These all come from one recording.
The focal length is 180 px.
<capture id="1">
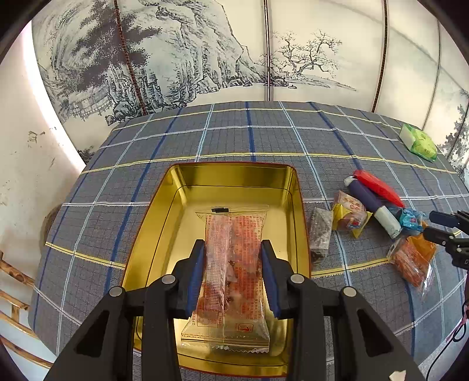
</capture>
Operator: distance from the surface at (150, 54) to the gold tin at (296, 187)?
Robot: 25.4 inches.
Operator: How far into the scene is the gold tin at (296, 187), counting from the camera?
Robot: 8.2 inches.
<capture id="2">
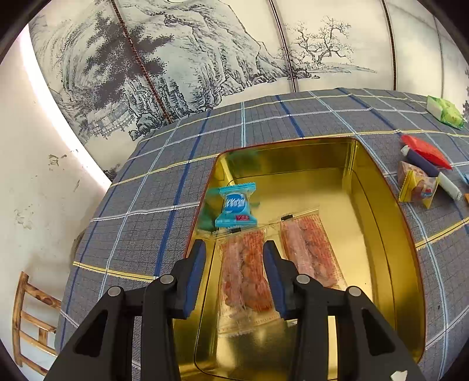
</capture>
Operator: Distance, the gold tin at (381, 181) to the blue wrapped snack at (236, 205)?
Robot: 5.9 inches.
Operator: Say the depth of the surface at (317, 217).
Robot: 6.1 inches.
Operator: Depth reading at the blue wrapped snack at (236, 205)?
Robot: 7.2 inches.
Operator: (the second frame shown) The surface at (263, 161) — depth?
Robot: 8.7 inches.
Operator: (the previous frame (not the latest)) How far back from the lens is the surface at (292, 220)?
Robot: 8.5 inches.
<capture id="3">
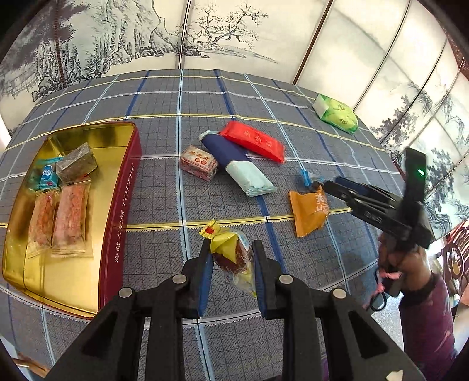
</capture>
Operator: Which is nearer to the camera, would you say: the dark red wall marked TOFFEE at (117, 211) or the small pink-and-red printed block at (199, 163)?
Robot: The dark red wall marked TOFFEE.
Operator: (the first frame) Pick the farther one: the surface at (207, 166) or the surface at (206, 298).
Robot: The surface at (207, 166).
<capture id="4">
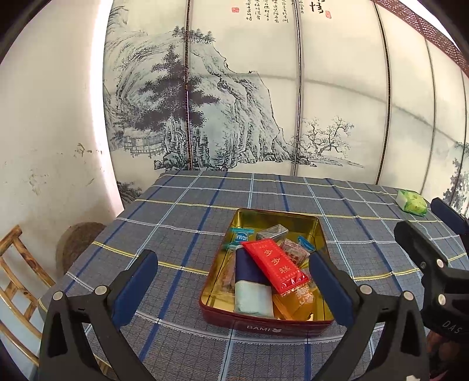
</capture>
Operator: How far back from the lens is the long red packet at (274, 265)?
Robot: 9.3 inches.
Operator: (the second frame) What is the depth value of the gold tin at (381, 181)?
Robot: 5.0 inches.
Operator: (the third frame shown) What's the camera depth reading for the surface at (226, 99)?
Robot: 14.4 inches.
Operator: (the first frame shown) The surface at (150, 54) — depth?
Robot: 16.6 inches.
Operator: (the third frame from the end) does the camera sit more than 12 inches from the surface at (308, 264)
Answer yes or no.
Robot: No.
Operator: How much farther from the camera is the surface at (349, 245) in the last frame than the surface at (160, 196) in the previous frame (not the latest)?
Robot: 4.3 inches.
